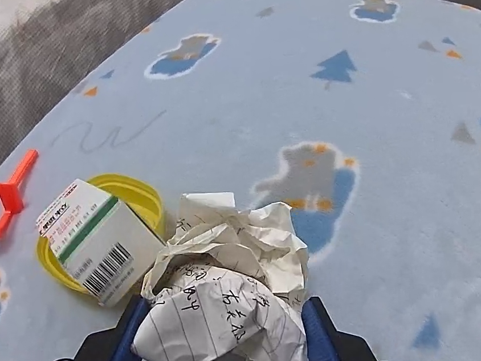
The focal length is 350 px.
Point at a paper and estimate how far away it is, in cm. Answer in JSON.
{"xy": [224, 287], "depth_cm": 10.5}
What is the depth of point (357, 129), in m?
0.21
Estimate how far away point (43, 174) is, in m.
0.25
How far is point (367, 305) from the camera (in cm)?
14.7
